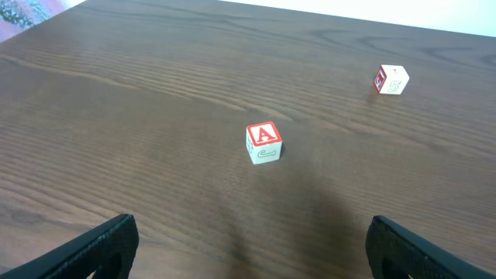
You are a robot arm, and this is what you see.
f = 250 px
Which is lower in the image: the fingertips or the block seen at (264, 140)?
the fingertips

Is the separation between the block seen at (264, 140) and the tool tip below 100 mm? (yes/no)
no

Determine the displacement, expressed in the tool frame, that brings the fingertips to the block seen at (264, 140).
right by 15 mm, down by 39 mm, forward by 155 mm

